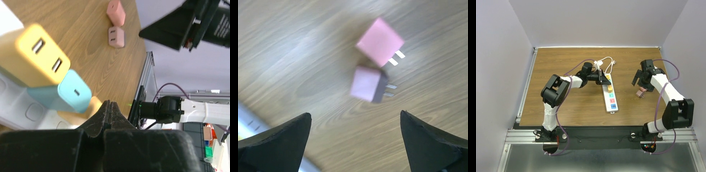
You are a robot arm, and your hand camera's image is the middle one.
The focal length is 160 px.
<question>Do you know how far the fingertips are from the strip at (x=242, y=118)? Tell me briefly.</question>
<answer>From the fingertips, the distance to the strip at (x=242, y=118) comes to 187 mm.</answer>
